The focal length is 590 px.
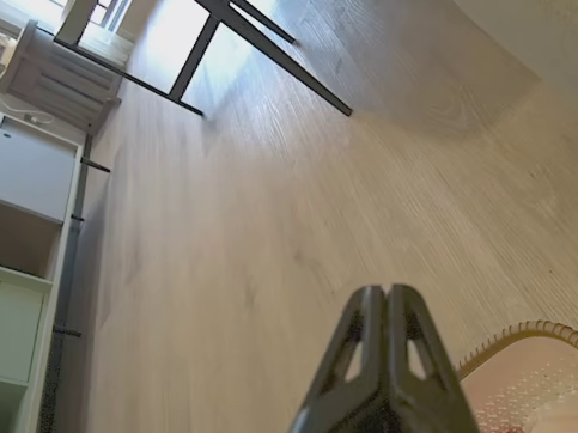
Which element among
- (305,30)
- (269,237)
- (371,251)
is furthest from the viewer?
(305,30)

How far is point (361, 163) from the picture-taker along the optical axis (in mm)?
1011

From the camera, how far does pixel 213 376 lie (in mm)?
1225

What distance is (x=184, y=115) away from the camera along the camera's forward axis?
7.227 feet

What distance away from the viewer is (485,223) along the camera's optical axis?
701 mm

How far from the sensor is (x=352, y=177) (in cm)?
102.3

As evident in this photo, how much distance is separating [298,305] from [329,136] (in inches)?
13.46

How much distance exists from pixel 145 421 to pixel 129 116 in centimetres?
200.9

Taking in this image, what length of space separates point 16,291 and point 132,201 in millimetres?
529

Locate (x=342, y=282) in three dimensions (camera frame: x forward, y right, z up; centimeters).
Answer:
(93.4, 8.7, -10.5)

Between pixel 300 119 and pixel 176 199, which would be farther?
pixel 176 199

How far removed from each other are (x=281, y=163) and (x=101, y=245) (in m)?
1.491

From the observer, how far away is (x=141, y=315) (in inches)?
70.05

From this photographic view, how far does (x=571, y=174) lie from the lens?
0.608m

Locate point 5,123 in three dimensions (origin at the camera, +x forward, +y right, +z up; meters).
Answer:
(2.749, -1.216, 0.405)

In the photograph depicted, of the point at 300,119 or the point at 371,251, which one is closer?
the point at 371,251

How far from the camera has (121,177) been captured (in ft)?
8.996

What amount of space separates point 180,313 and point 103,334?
2.173 feet

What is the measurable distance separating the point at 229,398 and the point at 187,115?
50.31 inches

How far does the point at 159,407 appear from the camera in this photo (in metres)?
1.417

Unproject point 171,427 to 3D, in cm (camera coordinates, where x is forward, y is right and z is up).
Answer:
(131.6, -24.5, -45.1)

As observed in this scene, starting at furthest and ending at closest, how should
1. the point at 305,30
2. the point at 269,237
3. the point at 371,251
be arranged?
the point at 305,30
the point at 269,237
the point at 371,251

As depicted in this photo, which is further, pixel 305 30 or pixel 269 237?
pixel 305 30
